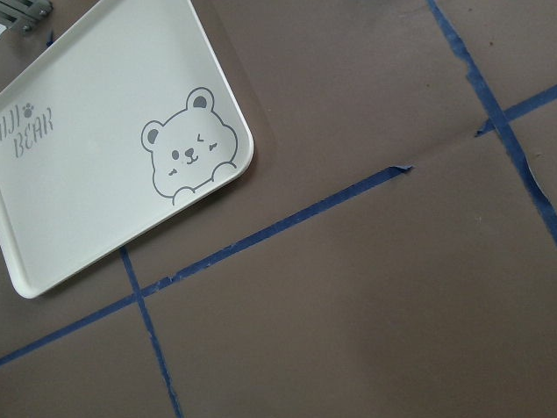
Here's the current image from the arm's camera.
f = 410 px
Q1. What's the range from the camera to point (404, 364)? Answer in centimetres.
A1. about 34.4 cm

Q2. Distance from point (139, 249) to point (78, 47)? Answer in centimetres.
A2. about 26.1 cm

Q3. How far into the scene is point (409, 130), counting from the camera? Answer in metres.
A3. about 0.345 m

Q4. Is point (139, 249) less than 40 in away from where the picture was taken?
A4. yes

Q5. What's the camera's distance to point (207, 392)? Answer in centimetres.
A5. about 42.0 cm

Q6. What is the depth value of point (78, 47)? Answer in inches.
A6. about 19.5 in

